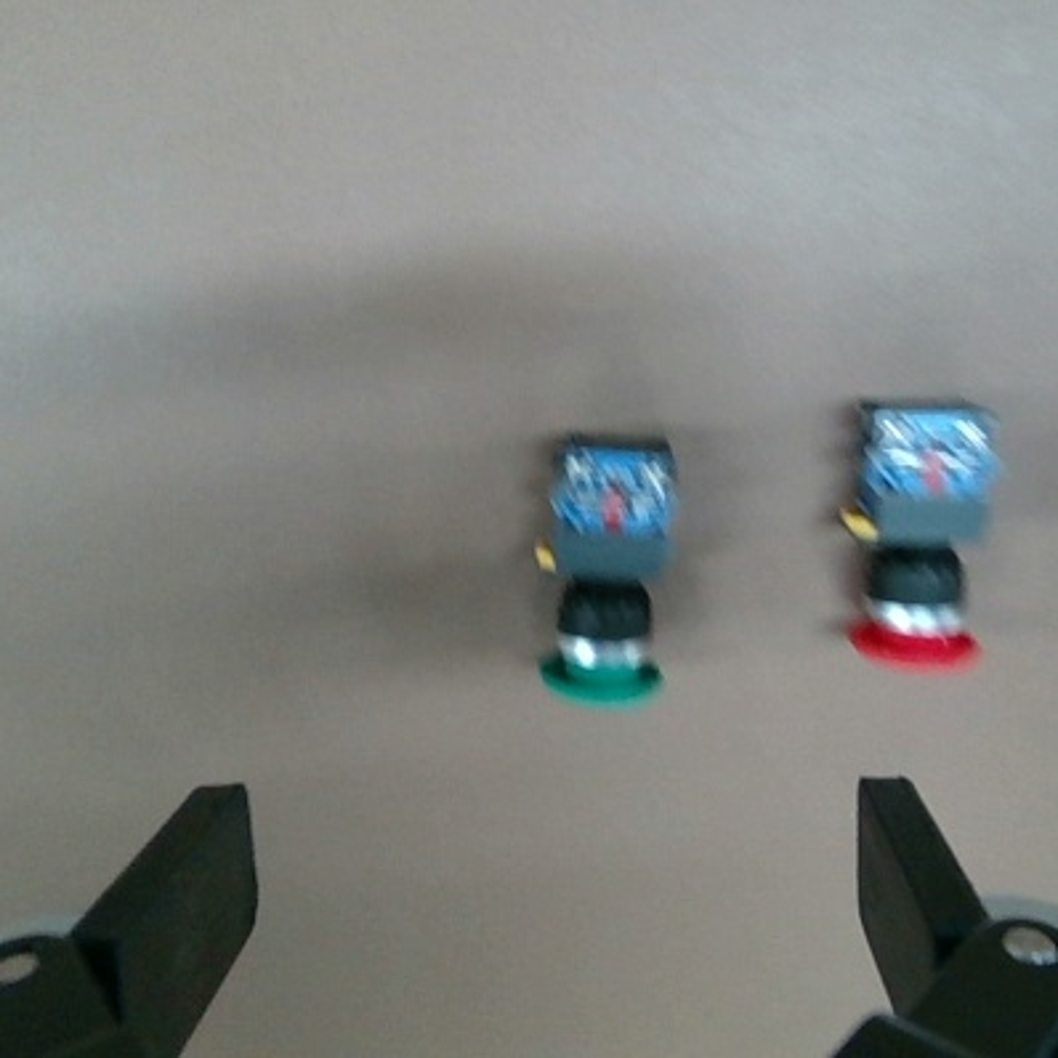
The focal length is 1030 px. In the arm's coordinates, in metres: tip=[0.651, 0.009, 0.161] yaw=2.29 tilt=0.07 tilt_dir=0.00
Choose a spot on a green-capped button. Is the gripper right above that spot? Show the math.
Green-capped button: at (610, 564)
Spot straight below the gripper: (604, 546)
Gap right in the picture ~ 0.002 m
Gap up in the picture ~ -0.006 m
Picture right, in the arm's axes = (cos(yaw), sin(yaw)) = (cos(2.29), sin(2.29)) = (-0.659, 0.752)
Picture up, in the arm's axes = (-sin(yaw), cos(yaw)) = (-0.752, -0.659)
Move = gap right * picture right + gap up * picture up = 0.002 * (-0.659, 0.752) + (-0.006) * (-0.752, -0.659) = (0.003, 0.005) m
Goal = tip + move = (0.651, 0.009) + (0.003, 0.005) = (0.654, 0.014) m
Distance to move = sqrt(0.003**2 + 0.005**2) = 0.006 m
Lined up (within 0.02 m)? 0.006 < 0.02, so yes
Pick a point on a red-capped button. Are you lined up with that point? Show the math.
Red-capped button: at (923, 525)
Spot straight below the gripper: (604, 546)
Gap right in the picture ~ 0.092 m
Gap up in the picture ~ 0.007 m
Picture right, in the arm's axes = (cos(yaw), sin(yaw)) = (cos(2.29), sin(2.29)) = (-0.659, 0.752)
Picture up, in the arm's axes = (-sin(yaw), cos(yaw)) = (-0.752, -0.659)
Move = gap right * picture right + gap up * picture up = 0.092 * (-0.659, 0.752) + 0.007 * (-0.752, -0.659) = (-0.066, 0.065) m
Goal = tip + move = (0.651, 0.009) + (-0.066, 0.065) = (0.585, 0.074) m
Distance to move = sqrt((-0.066)**2 + 0.065**2) = 0.093 m
Lined up (within 0.02 m)? 0.093 >= 0.02, so no
